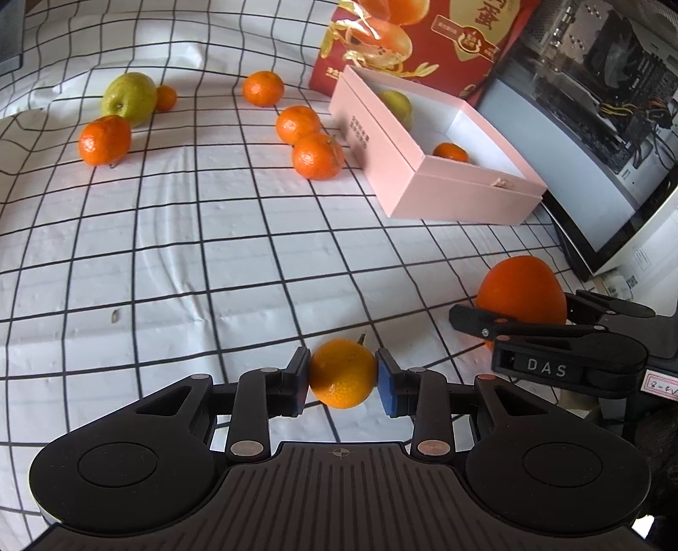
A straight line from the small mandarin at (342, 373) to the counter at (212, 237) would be 5.1 inches long.
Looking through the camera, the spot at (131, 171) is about 8.2 inches away.
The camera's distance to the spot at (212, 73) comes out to 11.5 inches.
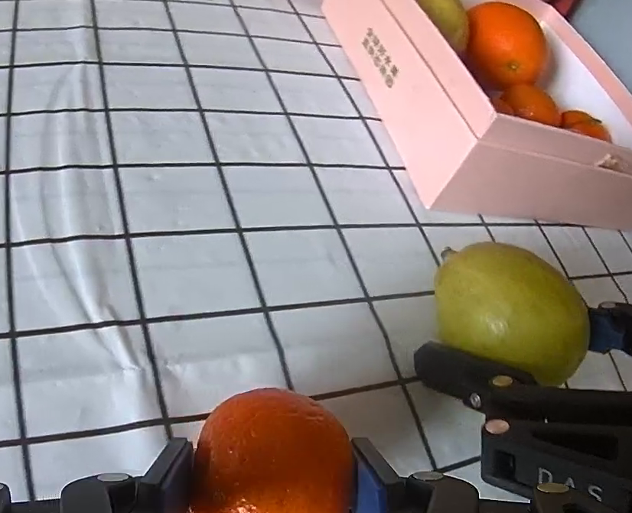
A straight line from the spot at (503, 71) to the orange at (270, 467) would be 13.3 inches long.
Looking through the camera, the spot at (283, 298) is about 8.9 inches away.
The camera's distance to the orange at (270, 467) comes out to 4.6 inches.
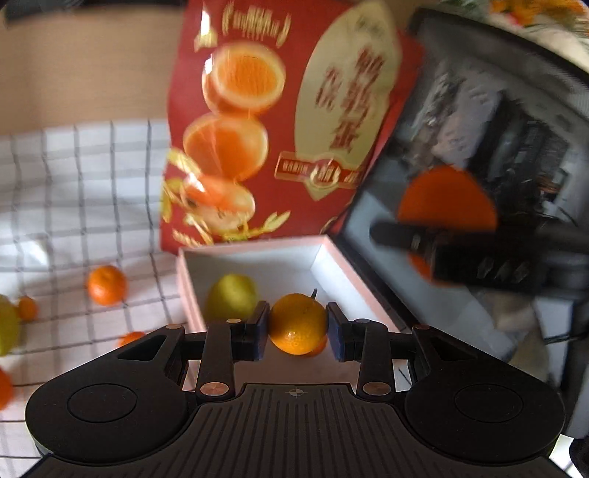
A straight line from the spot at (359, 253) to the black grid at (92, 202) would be 15.3 inches long.
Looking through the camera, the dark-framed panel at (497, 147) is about 9.4 inches away.
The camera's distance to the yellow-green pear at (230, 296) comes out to 10.3 inches.
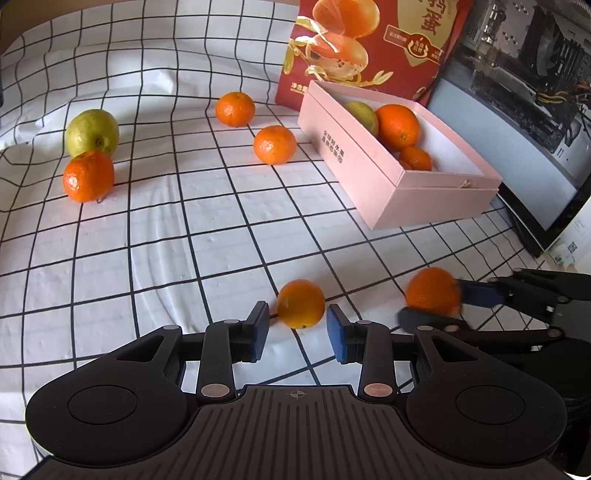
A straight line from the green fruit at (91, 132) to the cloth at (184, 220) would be 5.1 inches long.
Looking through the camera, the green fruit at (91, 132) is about 7.3 inches away.
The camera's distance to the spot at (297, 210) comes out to 9.4 inches.
